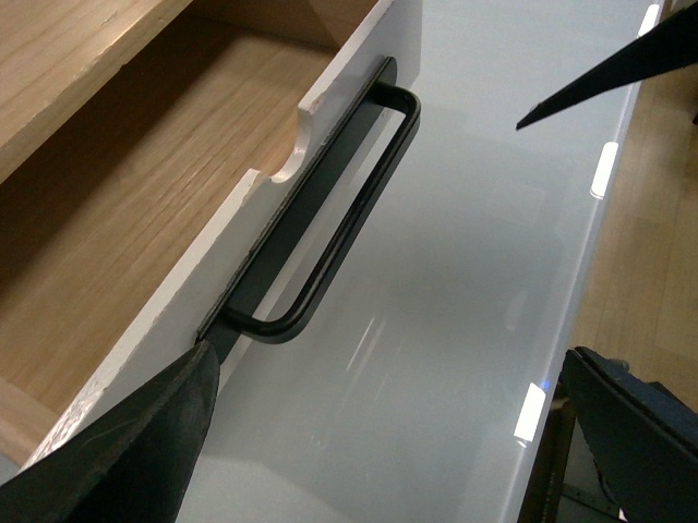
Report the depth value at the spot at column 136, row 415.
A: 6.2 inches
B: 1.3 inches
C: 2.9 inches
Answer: C: 2.9 inches
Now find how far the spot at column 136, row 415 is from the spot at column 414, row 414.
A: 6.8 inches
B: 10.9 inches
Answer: B: 10.9 inches
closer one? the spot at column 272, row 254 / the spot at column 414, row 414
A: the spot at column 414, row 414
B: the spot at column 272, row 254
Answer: B: the spot at column 272, row 254
